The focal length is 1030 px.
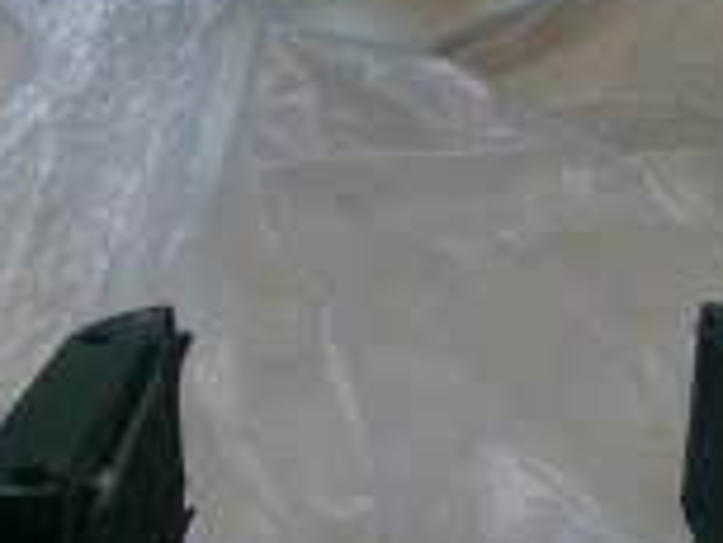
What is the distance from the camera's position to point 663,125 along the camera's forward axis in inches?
12.36

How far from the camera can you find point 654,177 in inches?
11.85

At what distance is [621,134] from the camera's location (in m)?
0.318

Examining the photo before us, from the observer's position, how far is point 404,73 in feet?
0.533

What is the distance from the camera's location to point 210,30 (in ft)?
0.439

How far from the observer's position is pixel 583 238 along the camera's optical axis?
166mm

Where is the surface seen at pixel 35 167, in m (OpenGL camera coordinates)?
(-0.038, 0.012, -0.120)

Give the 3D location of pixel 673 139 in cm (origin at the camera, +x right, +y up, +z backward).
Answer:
(9.3, 3.9, -31.0)

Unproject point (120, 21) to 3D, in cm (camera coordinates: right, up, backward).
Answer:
(-3.0, 3.1, -12.9)

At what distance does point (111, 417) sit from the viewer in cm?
8.0

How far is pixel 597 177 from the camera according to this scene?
16.4 centimetres

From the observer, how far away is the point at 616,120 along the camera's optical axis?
12.72 inches

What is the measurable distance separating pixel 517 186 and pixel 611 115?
0.567 feet
